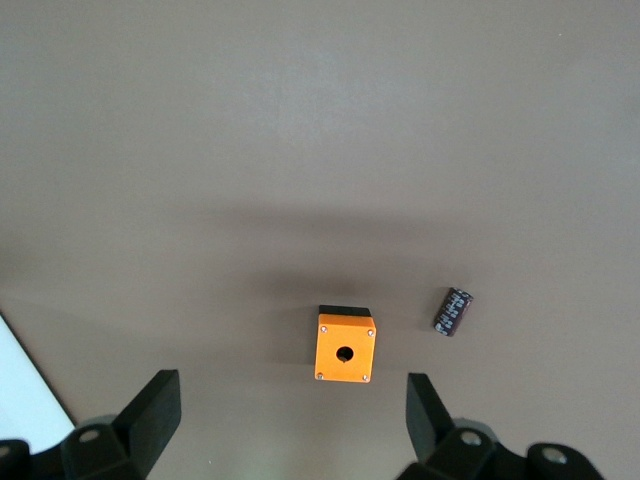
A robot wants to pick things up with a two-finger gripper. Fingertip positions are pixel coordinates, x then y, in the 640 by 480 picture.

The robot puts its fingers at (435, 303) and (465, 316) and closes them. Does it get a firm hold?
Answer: Yes

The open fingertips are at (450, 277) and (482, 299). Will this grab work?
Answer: No

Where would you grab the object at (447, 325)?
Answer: [[440, 337], [461, 280]]

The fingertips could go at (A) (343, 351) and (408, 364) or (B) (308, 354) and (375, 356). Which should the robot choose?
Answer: B

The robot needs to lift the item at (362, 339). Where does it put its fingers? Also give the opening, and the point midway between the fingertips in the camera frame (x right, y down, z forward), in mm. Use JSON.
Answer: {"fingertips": [[309, 339], [377, 344]], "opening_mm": 90, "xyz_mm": [28, 133, 513]}

